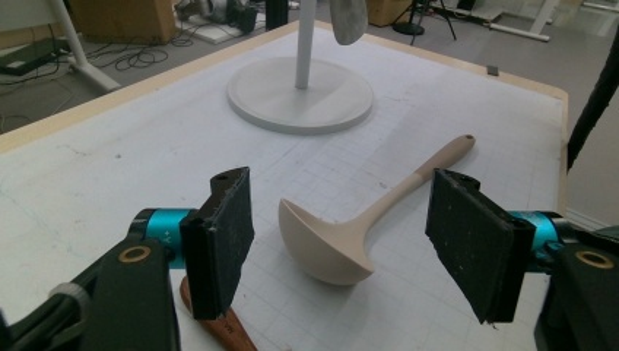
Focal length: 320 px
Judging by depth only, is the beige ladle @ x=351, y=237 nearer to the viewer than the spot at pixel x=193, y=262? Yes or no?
No
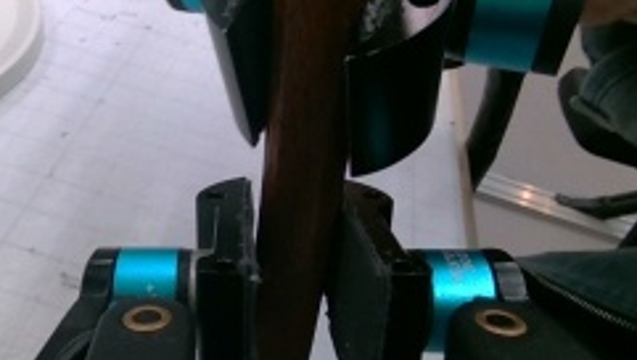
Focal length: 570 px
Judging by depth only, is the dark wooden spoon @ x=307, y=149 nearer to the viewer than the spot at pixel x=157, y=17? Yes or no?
Yes
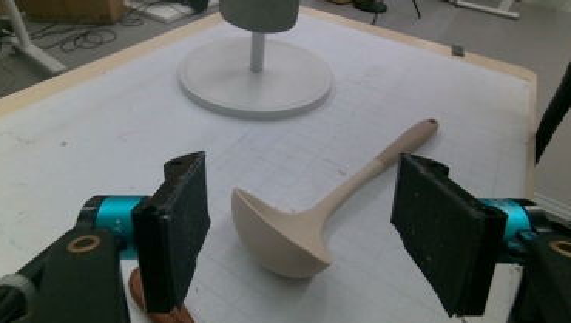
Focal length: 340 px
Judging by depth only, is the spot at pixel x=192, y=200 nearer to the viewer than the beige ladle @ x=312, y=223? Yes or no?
Yes
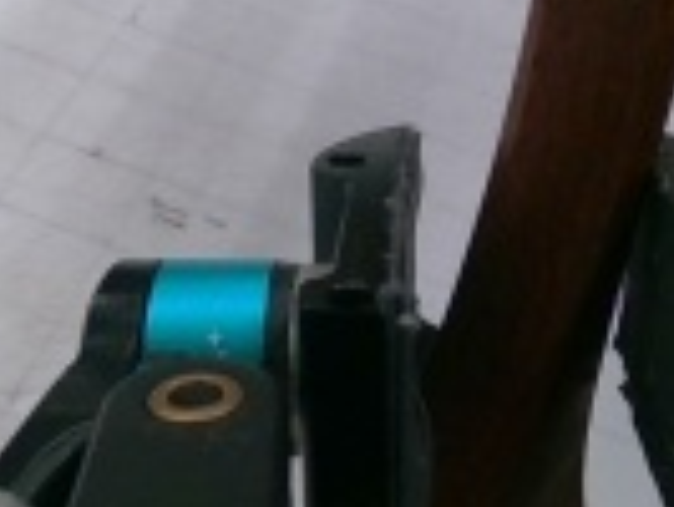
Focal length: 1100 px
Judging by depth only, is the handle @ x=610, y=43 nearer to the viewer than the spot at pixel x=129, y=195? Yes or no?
Yes
